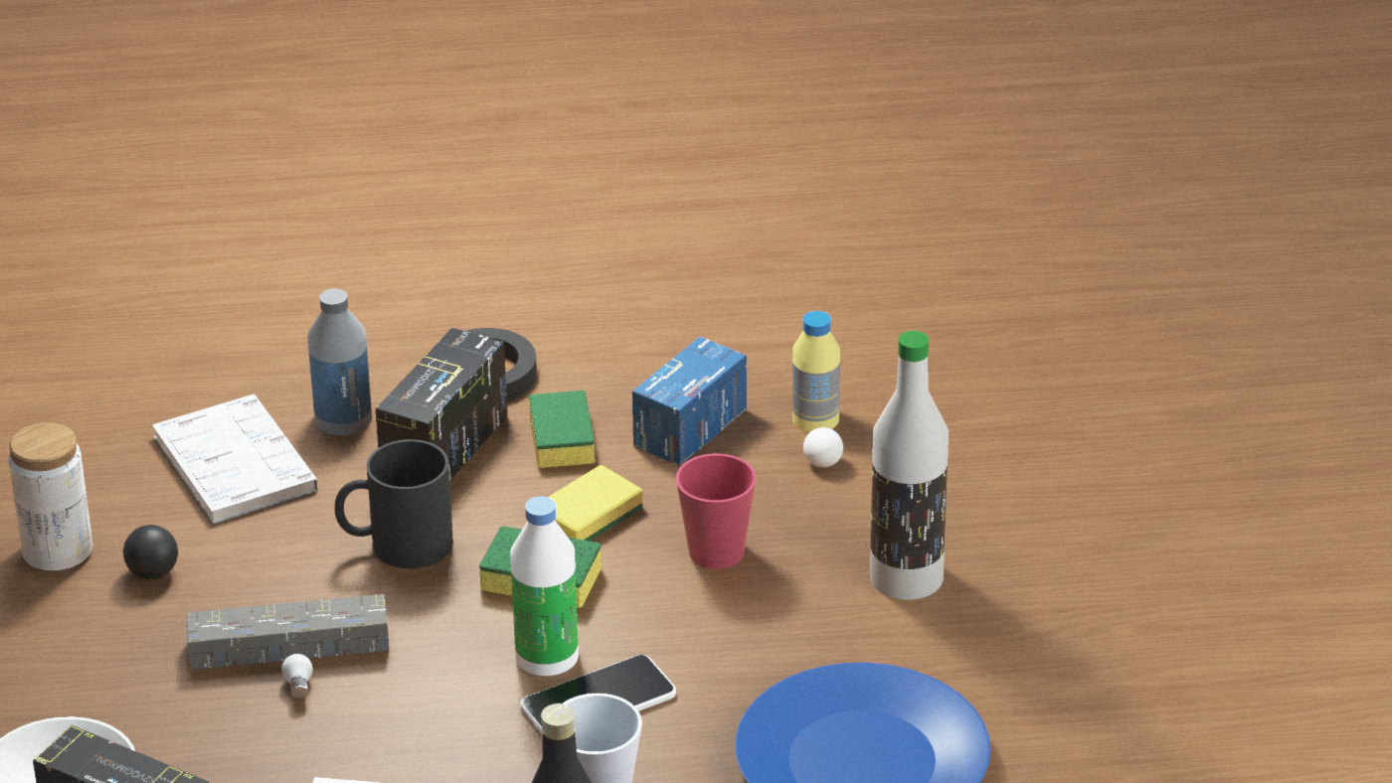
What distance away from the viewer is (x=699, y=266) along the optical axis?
4305mm

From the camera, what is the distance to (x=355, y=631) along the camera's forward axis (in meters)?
3.73

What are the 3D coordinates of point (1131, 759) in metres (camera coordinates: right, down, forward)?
(0.424, 0.359, 3.604)

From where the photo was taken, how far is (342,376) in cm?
399.9

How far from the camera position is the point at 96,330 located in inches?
165.82

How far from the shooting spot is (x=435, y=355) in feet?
13.10

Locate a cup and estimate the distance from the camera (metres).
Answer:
(716, 508), 3.789 metres

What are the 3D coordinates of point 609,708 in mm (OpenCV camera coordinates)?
(-83, 305, 3558)

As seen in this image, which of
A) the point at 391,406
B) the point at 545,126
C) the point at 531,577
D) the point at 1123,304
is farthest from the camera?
the point at 545,126

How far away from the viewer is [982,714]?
365.9 centimetres

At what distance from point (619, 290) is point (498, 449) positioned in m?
0.33

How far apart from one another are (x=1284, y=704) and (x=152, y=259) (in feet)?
4.79

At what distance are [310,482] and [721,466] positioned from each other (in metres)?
0.45

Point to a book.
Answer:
(235, 458)

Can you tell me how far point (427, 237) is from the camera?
14.302ft

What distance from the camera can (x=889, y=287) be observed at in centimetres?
426.6

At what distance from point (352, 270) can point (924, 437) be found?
0.89m

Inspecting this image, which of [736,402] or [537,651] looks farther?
[736,402]

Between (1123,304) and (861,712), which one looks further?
(1123,304)
